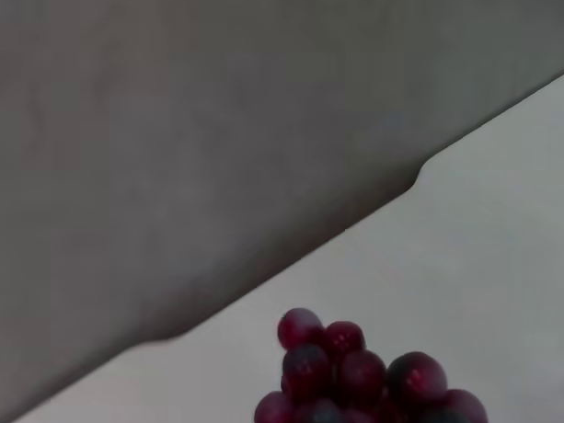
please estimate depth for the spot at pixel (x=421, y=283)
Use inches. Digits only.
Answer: 21.9
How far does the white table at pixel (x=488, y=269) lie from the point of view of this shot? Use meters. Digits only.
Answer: 0.554
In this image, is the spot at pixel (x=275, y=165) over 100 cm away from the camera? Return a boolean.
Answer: false
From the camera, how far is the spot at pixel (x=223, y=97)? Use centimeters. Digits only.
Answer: 47.8
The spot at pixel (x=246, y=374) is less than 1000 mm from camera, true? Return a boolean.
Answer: true
